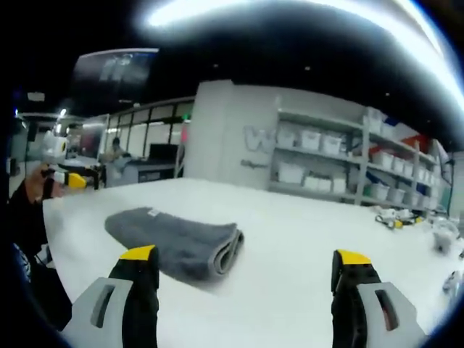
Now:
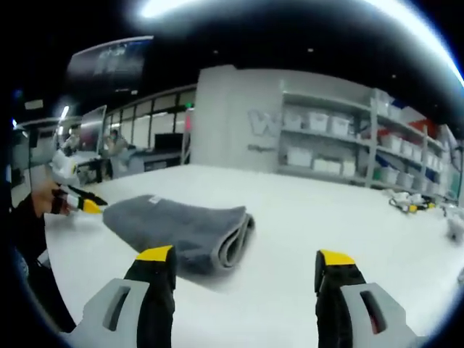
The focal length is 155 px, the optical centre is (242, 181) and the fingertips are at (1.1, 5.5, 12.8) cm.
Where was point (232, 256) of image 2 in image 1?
[224, 266]
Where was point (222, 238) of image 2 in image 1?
[217, 250]
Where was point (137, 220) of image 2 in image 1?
[139, 231]
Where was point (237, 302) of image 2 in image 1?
[228, 303]
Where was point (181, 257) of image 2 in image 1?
[180, 263]
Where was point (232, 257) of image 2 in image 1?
[224, 266]
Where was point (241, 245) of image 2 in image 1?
[232, 256]
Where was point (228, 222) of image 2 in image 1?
[221, 236]
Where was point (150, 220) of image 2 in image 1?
[151, 231]
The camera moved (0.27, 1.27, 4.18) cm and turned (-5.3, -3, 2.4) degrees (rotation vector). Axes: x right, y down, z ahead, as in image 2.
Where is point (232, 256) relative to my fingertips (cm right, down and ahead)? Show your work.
In image 1: (224, 266)
Lens distortion: too large to triangulate
Estimated depth ≈ 21.2 cm
Right of the camera ≈ -1.5 cm
Down from the camera ≈ 11.4 cm
From the fingertips = (right, down, depth) - fingertips = (-1.5, 11.4, 21.2) - (1.1, 5.5, 12.8) = (-2.6, 5.9, 8.4) cm
Between the fingers? no
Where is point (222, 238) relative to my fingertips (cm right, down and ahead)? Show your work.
In image 1: (217, 250)
Lens distortion: small
Corrected for the turn = (217, 250) rotated by (5.3, 3, -2.4) degrees = (228, 234)
Disparity in x = 228 - 222 = 6 px, too small to triangulate
Estimated depth ≈ 20.2 cm
Right of the camera ≈ -2.7 cm
Down from the camera ≈ 8.0 cm
From the fingertips = (right, down, depth) - fingertips = (-2.7, 8.0, 20.2) - (1.1, 5.5, 12.8) = (-3.8, 2.5, 7.4) cm
Between the fingers? no
